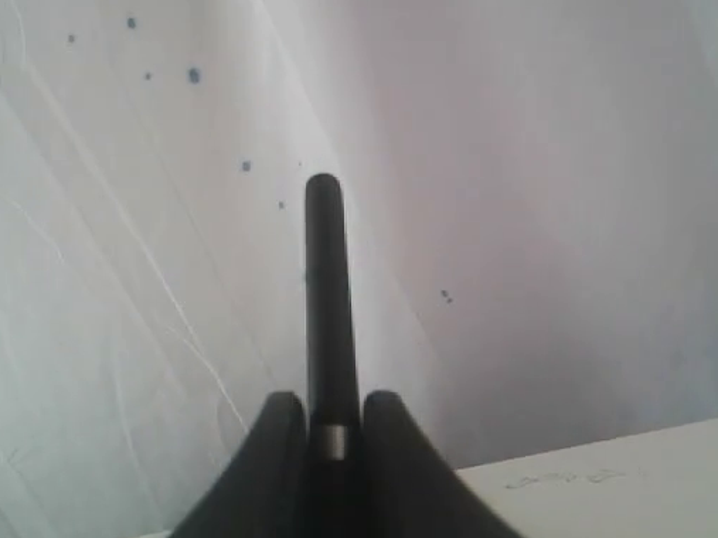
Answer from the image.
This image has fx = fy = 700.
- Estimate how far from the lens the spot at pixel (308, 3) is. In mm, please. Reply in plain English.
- From where the picture was taken, the spot at pixel (308, 3) is about 498 mm away.
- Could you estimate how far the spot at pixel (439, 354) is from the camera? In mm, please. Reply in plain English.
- The range from the camera to the spot at pixel (439, 354) is 564 mm.
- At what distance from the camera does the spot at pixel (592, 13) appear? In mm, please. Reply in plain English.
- The range from the camera to the spot at pixel (592, 13) is 447 mm.
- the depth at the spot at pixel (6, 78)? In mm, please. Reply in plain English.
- The distance from the camera to the spot at pixel (6, 78) comes out to 601 mm.
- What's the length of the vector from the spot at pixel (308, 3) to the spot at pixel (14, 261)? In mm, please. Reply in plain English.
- A string stretched from the spot at pixel (308, 3) to the spot at pixel (14, 261) would measure 396 mm.
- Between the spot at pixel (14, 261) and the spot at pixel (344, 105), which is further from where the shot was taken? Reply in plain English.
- Out of the spot at pixel (344, 105) and the spot at pixel (14, 261), the one further from the camera is the spot at pixel (14, 261).
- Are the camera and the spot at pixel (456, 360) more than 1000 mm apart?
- No.
